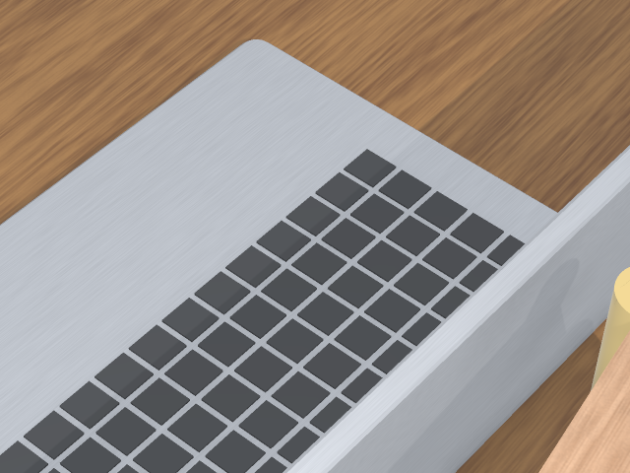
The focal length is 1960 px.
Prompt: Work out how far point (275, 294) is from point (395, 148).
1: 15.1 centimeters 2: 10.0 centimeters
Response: 2

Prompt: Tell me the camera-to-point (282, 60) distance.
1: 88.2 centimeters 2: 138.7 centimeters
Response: 1

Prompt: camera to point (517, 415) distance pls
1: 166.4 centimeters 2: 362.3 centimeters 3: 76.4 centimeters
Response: 3

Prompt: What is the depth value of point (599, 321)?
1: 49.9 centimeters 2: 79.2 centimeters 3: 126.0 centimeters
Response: 2

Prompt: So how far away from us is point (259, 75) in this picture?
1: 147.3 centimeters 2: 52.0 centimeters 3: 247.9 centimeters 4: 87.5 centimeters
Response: 4

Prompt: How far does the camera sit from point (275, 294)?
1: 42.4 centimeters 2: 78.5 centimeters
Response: 2

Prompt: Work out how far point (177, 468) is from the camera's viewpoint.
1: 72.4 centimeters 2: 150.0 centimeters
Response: 1

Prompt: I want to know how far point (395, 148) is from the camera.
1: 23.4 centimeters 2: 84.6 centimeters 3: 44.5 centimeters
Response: 2

